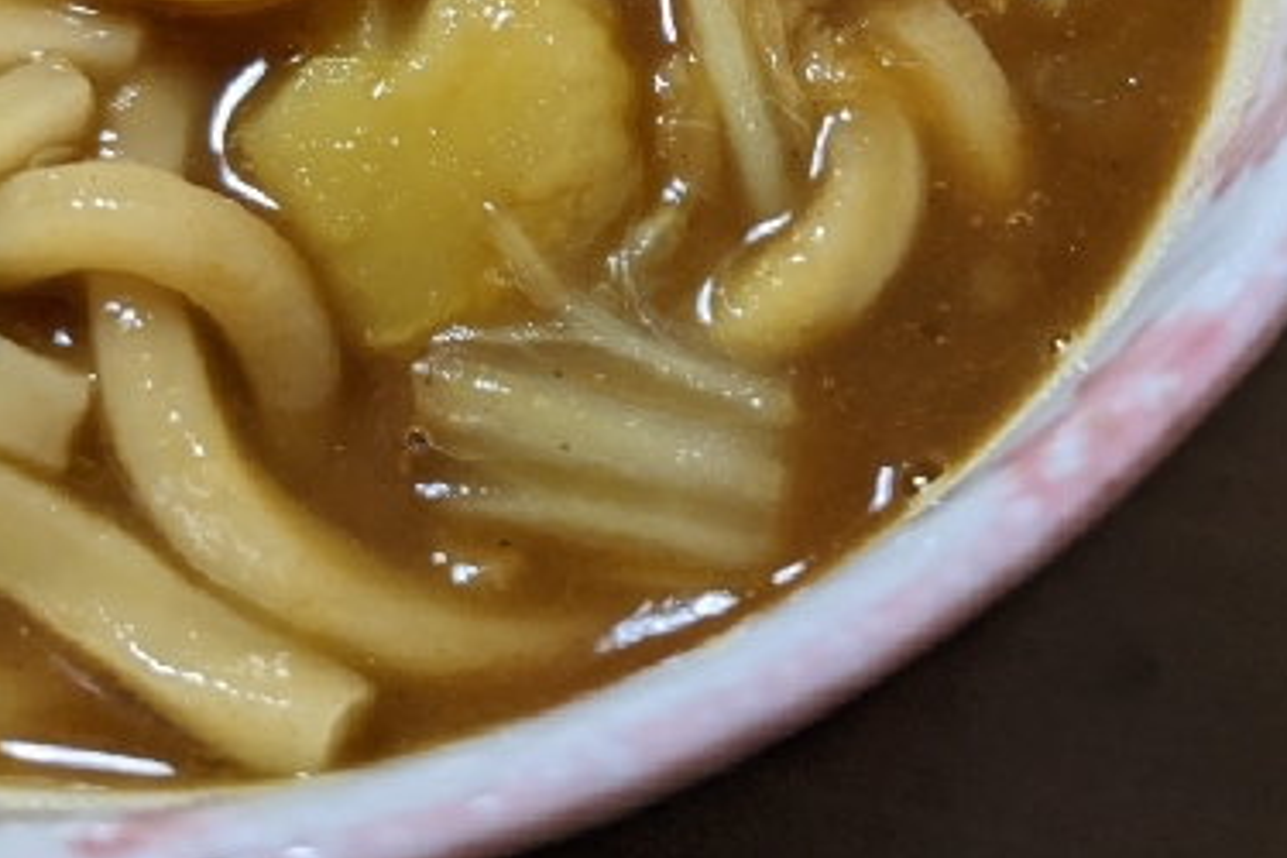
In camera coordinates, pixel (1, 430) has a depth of twenty-six centimetres.
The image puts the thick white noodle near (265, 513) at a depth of twenty-five centimetres.
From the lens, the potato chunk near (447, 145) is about twenty-seven centimetres away.
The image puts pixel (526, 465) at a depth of twenty-six centimetres.
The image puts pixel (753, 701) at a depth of twenty-two centimetres.
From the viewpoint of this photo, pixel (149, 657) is twenty-five centimetres away.
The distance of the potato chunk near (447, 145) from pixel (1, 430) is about five centimetres.
